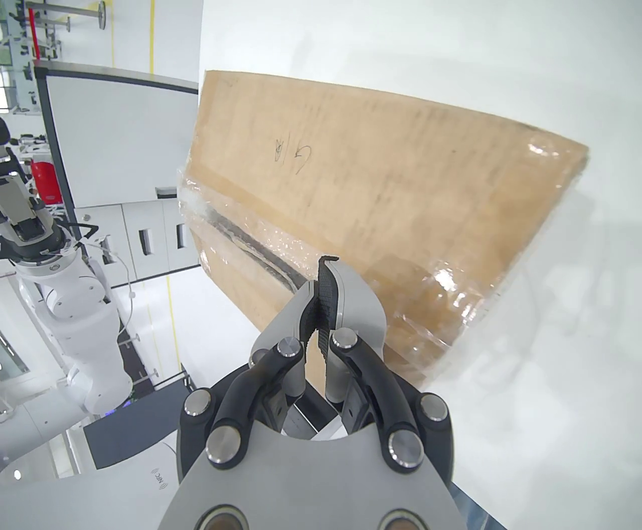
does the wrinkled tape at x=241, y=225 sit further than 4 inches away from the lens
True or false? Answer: True
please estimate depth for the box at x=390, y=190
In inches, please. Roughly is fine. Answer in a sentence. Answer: Its depth is about 5 inches.
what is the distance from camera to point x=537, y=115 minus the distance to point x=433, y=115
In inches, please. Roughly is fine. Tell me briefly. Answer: About 3 inches further away.
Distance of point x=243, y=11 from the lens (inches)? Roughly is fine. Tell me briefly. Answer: Roughly 16 inches.
